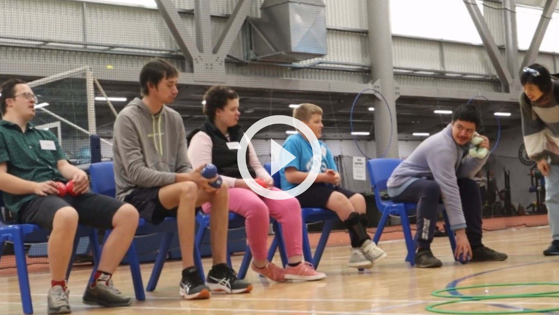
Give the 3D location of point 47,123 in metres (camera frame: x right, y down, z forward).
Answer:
(-2.29, -0.34, 7.04)

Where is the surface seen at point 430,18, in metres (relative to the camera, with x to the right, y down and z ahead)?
(2.67, -2.45, 12.59)

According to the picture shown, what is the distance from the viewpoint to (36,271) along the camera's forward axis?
634 cm

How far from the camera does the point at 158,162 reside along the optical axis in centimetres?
316

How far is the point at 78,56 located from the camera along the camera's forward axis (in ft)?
28.8

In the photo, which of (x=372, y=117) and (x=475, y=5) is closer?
(x=475, y=5)

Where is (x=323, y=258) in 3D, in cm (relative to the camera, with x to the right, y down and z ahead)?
(34, 77, 545)

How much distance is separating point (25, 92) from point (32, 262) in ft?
15.7

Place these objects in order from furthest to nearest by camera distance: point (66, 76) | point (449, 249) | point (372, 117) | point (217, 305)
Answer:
1. point (372, 117)
2. point (66, 76)
3. point (449, 249)
4. point (217, 305)

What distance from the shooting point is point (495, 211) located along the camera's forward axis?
13914 mm

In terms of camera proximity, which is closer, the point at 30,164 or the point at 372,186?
the point at 30,164

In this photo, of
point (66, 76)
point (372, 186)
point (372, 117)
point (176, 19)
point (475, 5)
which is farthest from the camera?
point (372, 117)

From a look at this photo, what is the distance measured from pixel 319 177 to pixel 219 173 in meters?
0.57

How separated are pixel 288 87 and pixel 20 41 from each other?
363 centimetres

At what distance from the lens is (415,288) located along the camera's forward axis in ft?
9.24

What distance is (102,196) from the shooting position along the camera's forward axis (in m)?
2.94

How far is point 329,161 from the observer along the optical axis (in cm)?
398

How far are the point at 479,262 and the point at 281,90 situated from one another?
21.7 ft

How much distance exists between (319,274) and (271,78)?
6.63 meters

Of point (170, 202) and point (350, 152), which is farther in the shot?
point (350, 152)

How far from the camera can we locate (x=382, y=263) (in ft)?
14.5

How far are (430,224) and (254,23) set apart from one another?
6.47m

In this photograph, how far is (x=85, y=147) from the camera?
22.1ft
